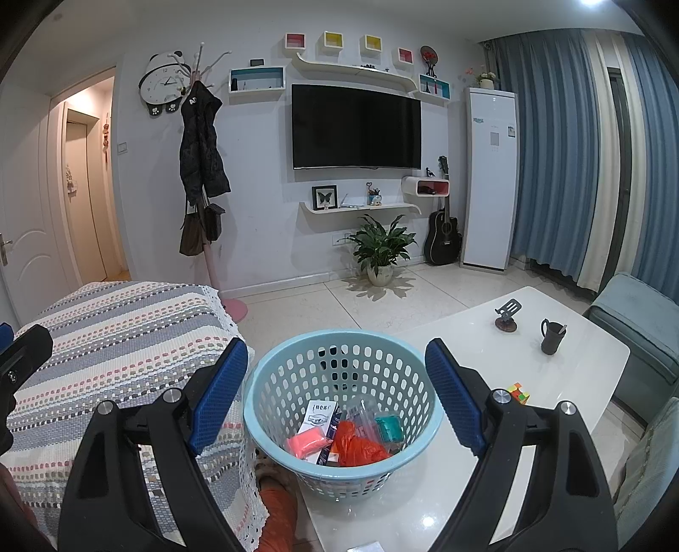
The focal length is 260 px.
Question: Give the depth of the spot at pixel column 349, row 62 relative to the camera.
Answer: Around 1526 millimeters.

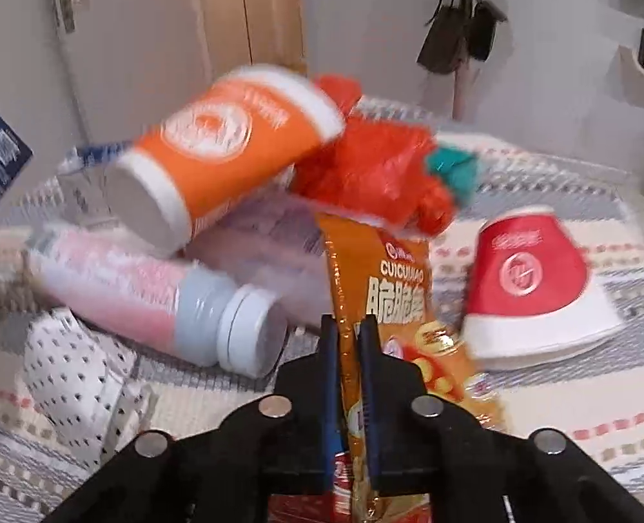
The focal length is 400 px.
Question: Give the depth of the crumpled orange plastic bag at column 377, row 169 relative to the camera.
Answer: Around 209 millimeters.

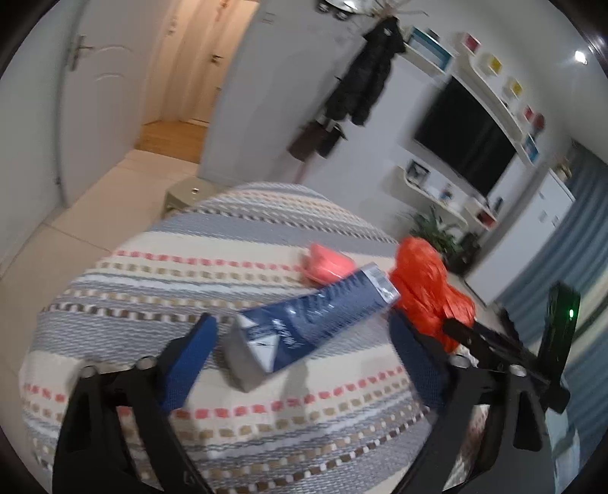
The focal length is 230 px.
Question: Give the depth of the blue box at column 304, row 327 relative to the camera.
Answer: Around 127 millimeters.

